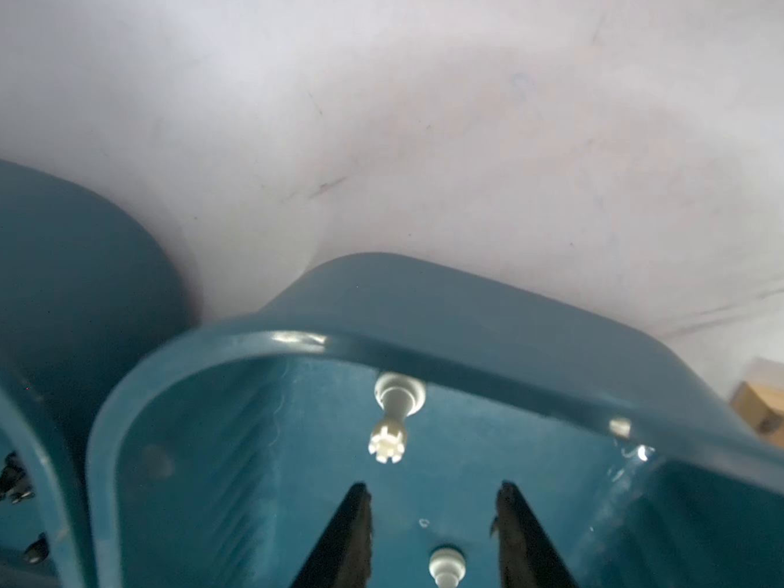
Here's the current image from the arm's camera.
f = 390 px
(1) Relative to the dark teal plastic tray located at (720, 544), is steering to the right a move toward or away from it?
Solution: toward
(2) If someone blew on the dark teal plastic tray located at (720, 544) from the side facing the middle of the photo, which way would it drift in the image, left or right?
Solution: right
